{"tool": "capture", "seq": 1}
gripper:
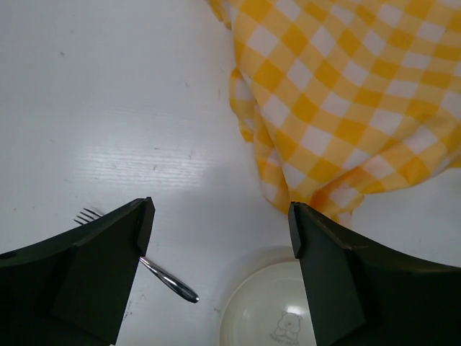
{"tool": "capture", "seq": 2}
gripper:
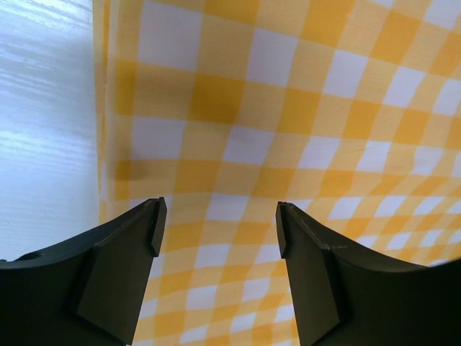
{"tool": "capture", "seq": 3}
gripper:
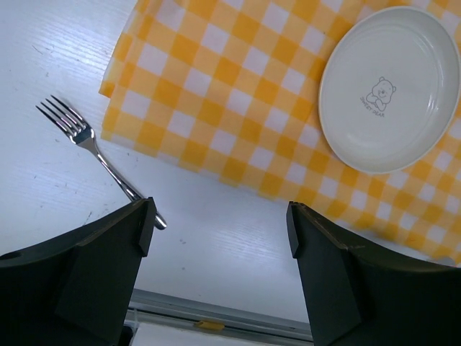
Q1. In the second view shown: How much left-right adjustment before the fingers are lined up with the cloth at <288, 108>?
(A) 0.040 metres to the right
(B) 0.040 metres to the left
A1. (A)

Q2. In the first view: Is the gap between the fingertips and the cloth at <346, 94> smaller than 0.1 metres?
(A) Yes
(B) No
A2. (B)

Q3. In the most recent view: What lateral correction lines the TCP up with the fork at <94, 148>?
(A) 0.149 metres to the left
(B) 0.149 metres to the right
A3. (A)

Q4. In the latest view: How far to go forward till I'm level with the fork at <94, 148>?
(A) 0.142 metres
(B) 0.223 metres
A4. (A)

